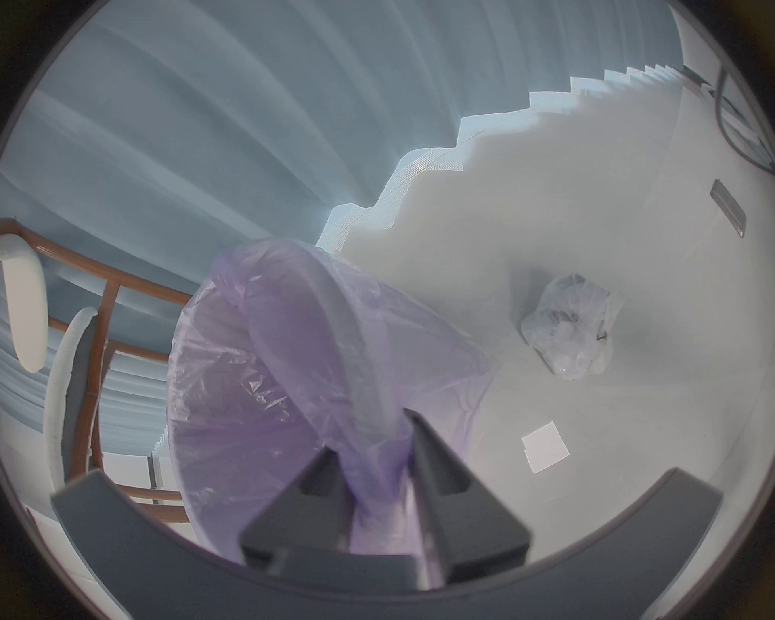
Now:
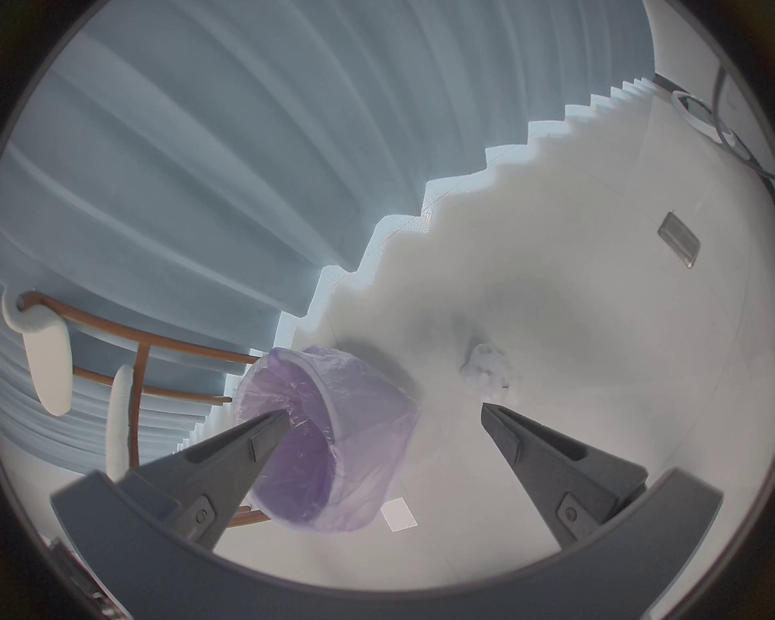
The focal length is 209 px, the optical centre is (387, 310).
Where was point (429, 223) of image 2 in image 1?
[463, 161]
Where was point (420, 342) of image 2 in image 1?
[459, 290]
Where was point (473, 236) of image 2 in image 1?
[521, 171]
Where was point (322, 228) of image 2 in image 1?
[336, 145]
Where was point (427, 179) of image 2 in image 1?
[462, 114]
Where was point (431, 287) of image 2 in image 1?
[472, 223]
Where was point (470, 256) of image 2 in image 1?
[519, 190]
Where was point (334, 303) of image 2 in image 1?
[344, 251]
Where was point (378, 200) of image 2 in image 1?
[405, 128]
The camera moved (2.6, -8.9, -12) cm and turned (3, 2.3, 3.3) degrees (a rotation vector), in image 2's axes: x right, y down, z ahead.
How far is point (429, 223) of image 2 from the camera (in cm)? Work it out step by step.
Same point in image 1: (463, 161)
Lens distortion: too large to triangulate
Estimated depth ~ 53.1 cm
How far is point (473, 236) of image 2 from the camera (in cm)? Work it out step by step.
Same point in image 1: (521, 171)
Lens distortion: too large to triangulate
Estimated depth ~ 45.4 cm
